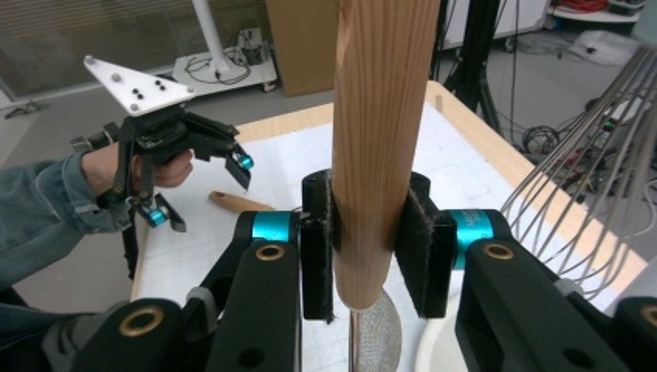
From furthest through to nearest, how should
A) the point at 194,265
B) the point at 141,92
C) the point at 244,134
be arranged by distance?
the point at 244,134
the point at 194,265
the point at 141,92

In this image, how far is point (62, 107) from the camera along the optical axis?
2.260 meters

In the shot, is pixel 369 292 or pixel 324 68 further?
pixel 324 68

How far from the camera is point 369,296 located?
11.6cm

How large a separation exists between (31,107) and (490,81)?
295.0 cm

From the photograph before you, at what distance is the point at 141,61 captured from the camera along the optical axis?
2.404 m

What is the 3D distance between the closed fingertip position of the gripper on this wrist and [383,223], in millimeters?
22

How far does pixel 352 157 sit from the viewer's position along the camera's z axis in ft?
0.263

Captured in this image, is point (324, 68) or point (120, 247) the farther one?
point (324, 68)

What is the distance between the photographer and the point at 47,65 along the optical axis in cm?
226.2

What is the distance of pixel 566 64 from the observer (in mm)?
1999

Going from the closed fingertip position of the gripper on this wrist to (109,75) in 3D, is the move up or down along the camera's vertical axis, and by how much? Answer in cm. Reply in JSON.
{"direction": "up", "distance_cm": 10.4}

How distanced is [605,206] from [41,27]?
3.150 m

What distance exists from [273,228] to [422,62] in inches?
1.96

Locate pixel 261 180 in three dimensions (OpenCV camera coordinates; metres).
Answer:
(-0.106, -0.007, 0.529)

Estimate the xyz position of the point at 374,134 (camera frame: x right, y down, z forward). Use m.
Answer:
(0.010, -0.011, 0.075)

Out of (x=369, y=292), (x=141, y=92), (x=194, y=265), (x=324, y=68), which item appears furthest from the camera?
(x=324, y=68)

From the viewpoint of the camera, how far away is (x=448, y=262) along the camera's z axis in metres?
0.079

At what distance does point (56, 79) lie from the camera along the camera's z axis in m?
2.333

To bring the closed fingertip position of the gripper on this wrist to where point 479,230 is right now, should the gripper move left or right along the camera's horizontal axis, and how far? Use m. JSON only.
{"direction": "right", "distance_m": 0.027}

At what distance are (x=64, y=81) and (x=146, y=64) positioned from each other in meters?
0.567

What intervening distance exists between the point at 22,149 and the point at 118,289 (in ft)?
4.566

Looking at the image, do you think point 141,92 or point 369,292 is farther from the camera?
point 141,92

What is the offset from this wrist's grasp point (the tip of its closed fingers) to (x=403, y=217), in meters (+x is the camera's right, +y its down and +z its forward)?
(0.012, 0.003, -0.018)

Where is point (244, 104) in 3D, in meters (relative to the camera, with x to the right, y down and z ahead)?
(-0.504, -0.480, 2.006)

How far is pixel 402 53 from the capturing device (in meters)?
0.066

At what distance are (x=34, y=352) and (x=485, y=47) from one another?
1.504m
